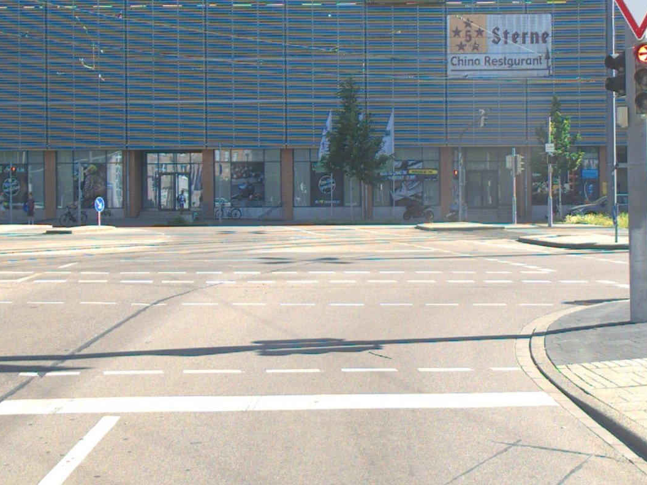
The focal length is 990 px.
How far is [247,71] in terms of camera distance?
66.1 meters

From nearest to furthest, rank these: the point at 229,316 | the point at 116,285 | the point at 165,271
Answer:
1. the point at 229,316
2. the point at 116,285
3. the point at 165,271

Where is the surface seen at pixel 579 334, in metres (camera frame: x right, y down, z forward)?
(2.82, 0.97, 10.90)

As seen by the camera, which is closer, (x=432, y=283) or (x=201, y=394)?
(x=201, y=394)

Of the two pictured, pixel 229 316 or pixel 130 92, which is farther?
pixel 130 92

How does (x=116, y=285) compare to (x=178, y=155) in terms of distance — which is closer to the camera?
(x=116, y=285)

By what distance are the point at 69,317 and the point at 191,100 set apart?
55.6 metres

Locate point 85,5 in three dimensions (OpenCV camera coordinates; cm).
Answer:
(-1603, -1522, 6633)

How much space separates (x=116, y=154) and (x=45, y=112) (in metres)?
5.45

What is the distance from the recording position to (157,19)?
217 ft

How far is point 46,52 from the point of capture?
6670 centimetres

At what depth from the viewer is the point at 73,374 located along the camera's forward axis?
855 centimetres

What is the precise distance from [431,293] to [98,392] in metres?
8.31

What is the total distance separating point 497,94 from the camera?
65.6m

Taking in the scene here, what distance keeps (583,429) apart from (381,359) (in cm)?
299

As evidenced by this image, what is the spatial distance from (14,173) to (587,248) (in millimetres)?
40849

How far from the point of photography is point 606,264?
20.9 m

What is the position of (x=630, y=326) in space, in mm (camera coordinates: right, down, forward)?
(3581, 929, 11513)

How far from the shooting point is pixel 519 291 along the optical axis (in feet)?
51.7

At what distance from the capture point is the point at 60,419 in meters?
6.76

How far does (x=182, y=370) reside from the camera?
28.9 feet

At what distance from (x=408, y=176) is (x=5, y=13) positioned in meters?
29.1

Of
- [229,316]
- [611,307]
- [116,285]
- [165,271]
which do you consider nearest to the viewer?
[229,316]
